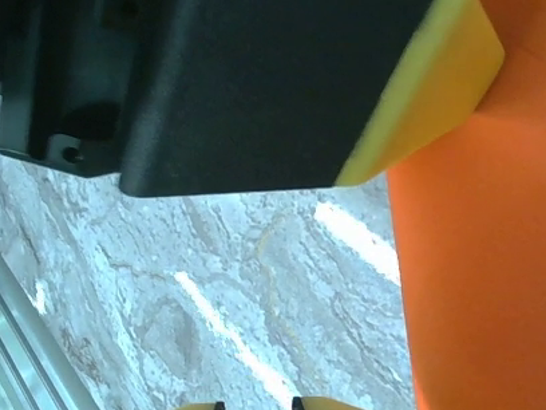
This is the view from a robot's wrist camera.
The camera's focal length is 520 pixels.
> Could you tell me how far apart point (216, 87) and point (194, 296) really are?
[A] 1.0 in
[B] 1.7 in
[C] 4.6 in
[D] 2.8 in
[C] 4.6 in
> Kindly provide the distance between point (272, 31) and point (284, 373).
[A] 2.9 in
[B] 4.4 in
[B] 4.4 in
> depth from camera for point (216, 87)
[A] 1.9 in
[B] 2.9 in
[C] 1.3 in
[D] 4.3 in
[B] 2.9 in
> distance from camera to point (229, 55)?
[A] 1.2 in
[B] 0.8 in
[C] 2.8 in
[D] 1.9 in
[C] 2.8 in
